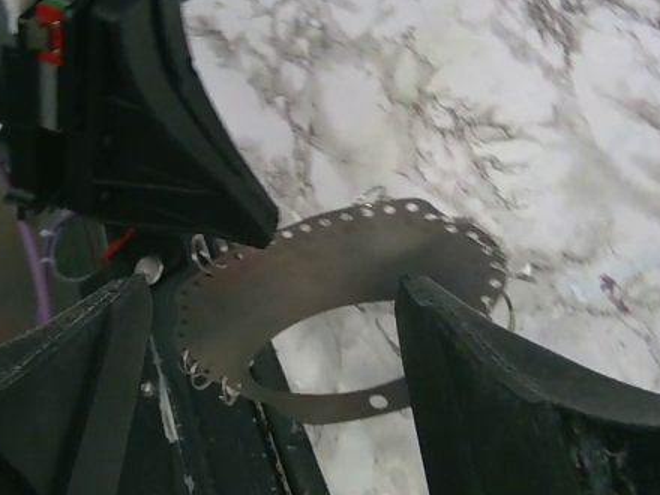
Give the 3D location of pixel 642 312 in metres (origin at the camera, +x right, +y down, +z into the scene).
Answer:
(0.176, 0.036, 0.343)

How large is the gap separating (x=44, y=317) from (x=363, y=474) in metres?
0.341

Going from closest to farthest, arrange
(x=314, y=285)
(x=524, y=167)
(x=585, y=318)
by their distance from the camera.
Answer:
(x=314, y=285), (x=585, y=318), (x=524, y=167)

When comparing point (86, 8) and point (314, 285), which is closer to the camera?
point (86, 8)

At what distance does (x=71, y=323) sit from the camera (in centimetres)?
10.6

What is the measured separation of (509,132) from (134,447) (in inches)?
14.15

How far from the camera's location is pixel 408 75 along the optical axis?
0.479 m

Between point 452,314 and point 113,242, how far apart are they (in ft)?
1.568

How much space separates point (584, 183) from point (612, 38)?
118 mm

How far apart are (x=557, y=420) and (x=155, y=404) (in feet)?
1.408

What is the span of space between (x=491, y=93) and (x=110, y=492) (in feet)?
1.304

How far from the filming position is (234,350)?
285mm

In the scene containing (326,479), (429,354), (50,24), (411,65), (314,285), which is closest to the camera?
(429,354)

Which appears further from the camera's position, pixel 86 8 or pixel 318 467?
pixel 318 467

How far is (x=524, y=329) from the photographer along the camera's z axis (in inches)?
14.39

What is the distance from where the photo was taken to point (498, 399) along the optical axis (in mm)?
78

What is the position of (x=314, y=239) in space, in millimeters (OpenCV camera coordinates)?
(-7, -4, 265)

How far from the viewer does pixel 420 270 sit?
0.269 metres

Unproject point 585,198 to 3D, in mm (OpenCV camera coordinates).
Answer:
(162, -31, 381)

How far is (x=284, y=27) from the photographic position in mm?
565

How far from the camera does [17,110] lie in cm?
19.0

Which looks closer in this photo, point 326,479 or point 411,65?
point 326,479

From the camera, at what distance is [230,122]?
1.783 feet
